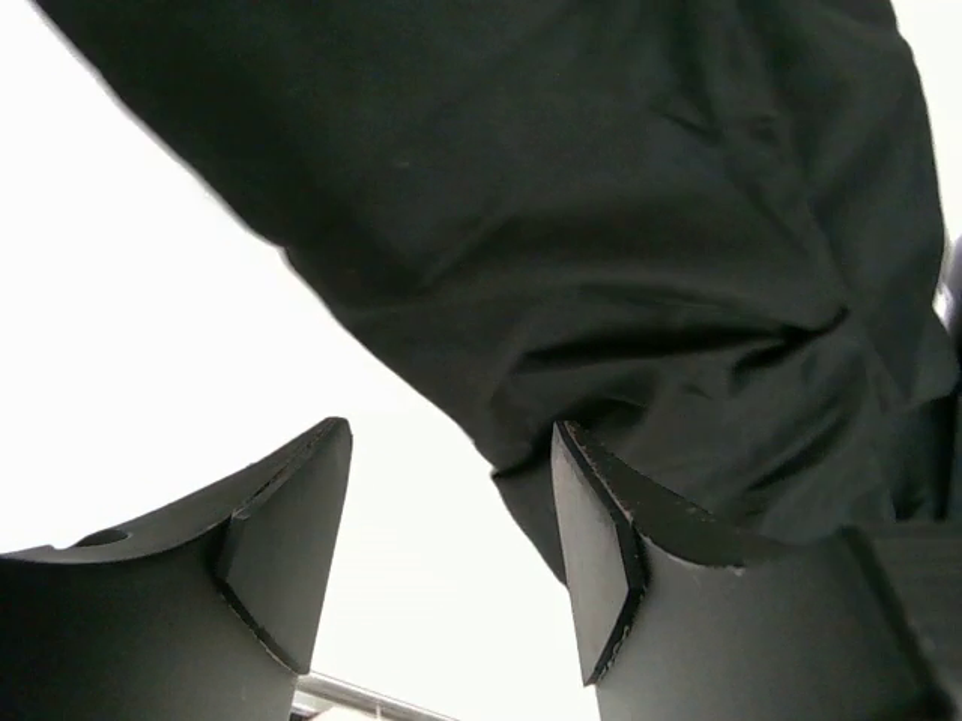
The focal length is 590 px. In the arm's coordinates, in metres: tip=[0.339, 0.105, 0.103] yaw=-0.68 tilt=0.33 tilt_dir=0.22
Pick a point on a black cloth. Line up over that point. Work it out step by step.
Black cloth: at (647, 221)
Spot straight below the gripper: (407, 276)
Gap right in the picture ≈ 0.091 m
Gap up in the picture ≈ 0.015 m
Picture right, in the arm's axes = (cos(yaw), sin(yaw)) = (cos(-0.68), sin(-0.68)) = (0.778, -0.629)
Picture up, in the arm's axes = (-sin(yaw), cos(yaw)) = (0.629, 0.778)
Move = gap right × picture right + gap up × picture up = 0.091 × (0.778, -0.629) + 0.015 × (0.629, 0.778) = (0.080, -0.046) m
Target = tip + move = (0.339, 0.105) + (0.080, -0.046) = (0.419, 0.059) m
Length of the move = √(0.080² + (-0.046)²) = 0.092 m
Lined up before the move (within 0.02 m)? 0.092 ≥ 0.02, so no
